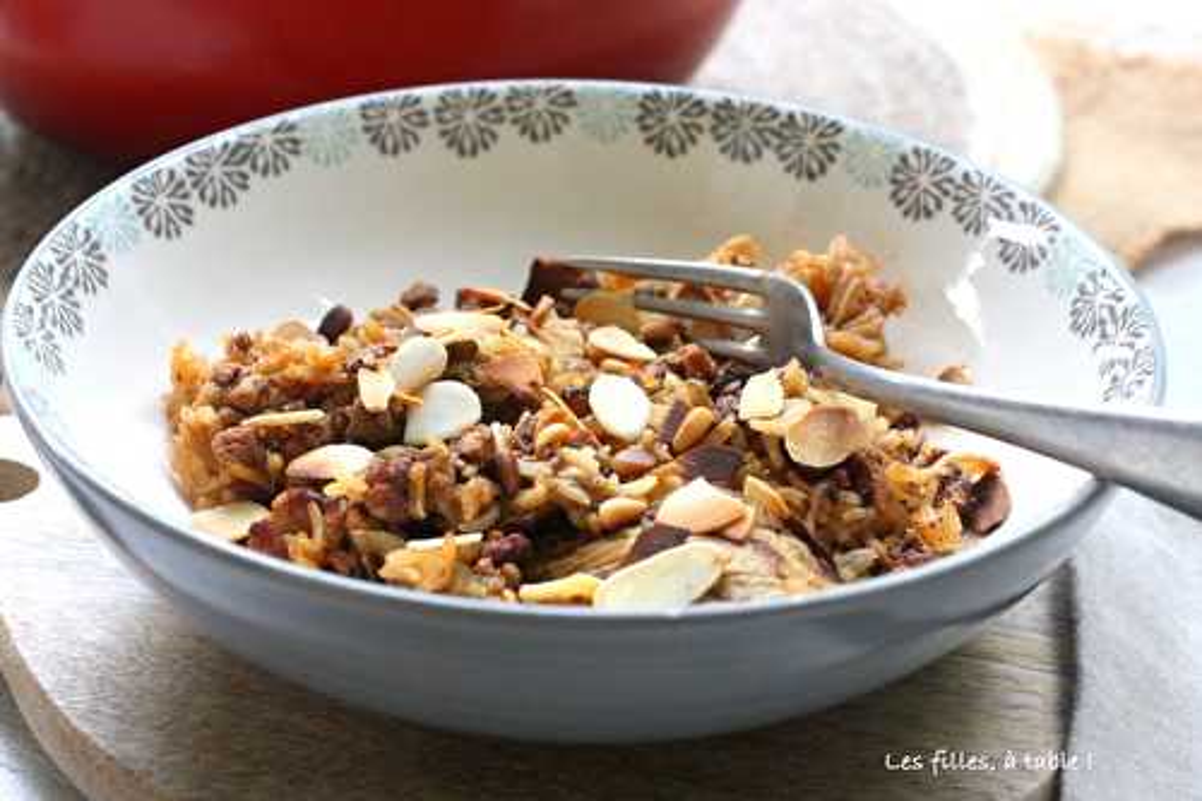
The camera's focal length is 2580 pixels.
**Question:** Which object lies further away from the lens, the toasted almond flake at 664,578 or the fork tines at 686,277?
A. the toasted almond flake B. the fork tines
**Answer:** B.

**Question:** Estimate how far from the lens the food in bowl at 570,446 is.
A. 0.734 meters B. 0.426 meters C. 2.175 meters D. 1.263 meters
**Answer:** B.

